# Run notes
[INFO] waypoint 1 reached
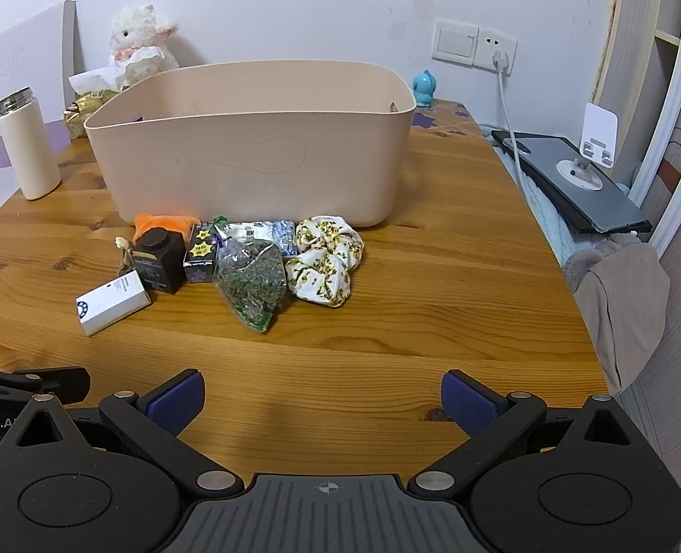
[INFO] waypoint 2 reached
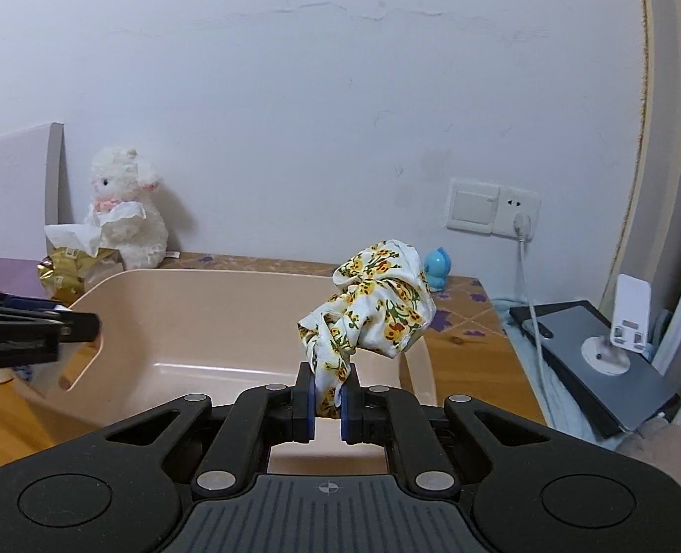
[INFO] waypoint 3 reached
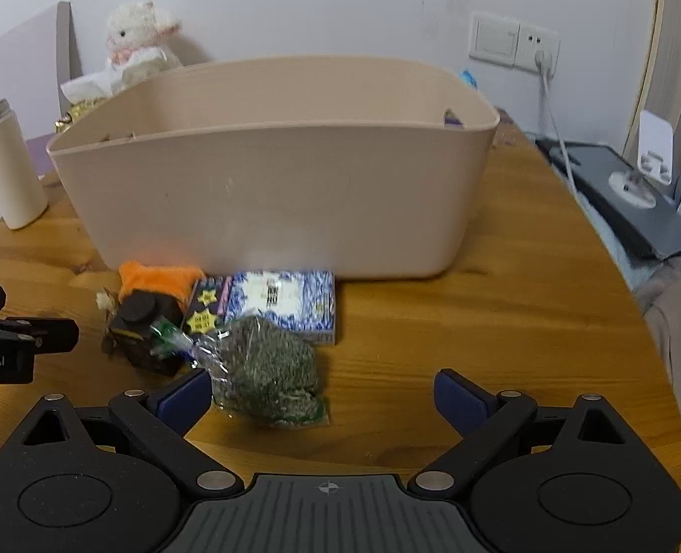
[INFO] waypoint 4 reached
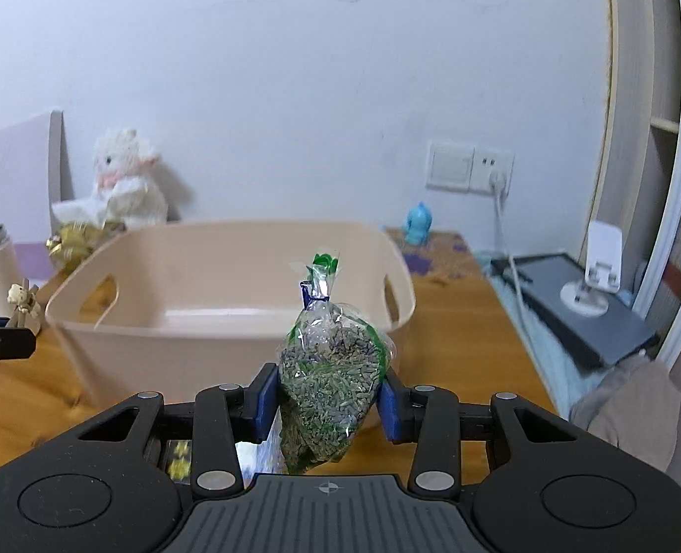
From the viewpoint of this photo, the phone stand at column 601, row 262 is four hundred ninety-four millimetres away.
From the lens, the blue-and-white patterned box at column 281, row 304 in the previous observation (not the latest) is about two hundred sixteen millimetres away.
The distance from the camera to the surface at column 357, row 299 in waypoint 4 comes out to four hundred twenty-seven millimetres.
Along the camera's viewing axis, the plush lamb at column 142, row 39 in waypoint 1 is five hundred twenty-one millimetres out.
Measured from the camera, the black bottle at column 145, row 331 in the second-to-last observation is one hundred seventy-six millimetres away.
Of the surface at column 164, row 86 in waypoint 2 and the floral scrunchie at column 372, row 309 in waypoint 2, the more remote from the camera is the surface at column 164, row 86 in waypoint 2.
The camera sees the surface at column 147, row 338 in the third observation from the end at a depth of three hundred seventy-one millimetres.
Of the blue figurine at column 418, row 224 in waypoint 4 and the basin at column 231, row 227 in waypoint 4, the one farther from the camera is the blue figurine.
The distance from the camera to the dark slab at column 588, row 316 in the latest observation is five hundred twenty-five millimetres.
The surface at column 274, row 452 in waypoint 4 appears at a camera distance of two hundred fifty-two millimetres.
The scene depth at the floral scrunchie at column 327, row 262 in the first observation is two hundred eighty-two millimetres.
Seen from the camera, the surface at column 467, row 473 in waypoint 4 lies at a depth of two hundred fifty-four millimetres.
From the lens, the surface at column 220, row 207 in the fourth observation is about seven hundred twenty-three millimetres away.
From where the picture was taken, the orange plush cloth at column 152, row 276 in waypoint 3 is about two hundred twenty-two millimetres away.
